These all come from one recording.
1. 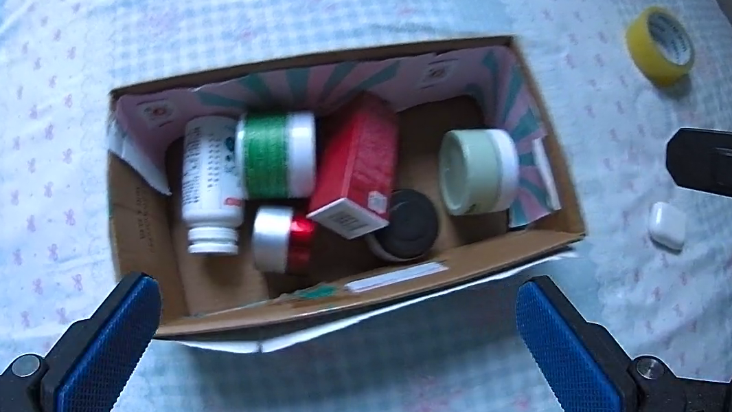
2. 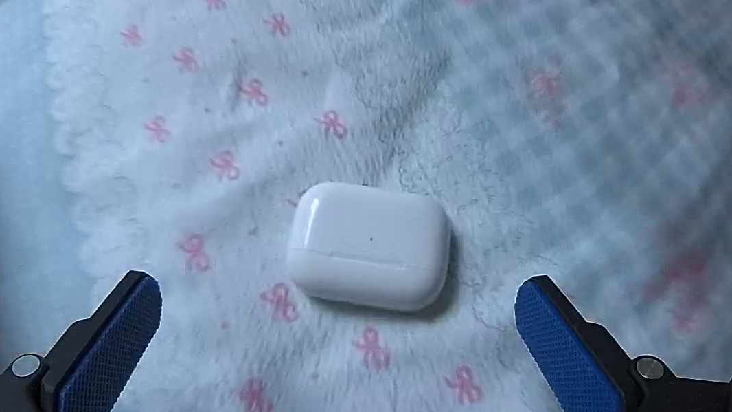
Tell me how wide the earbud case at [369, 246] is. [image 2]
~5.5cm
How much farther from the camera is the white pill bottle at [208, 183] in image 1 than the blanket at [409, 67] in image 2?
10.8cm
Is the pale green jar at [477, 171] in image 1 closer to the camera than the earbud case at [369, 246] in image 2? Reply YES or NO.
NO
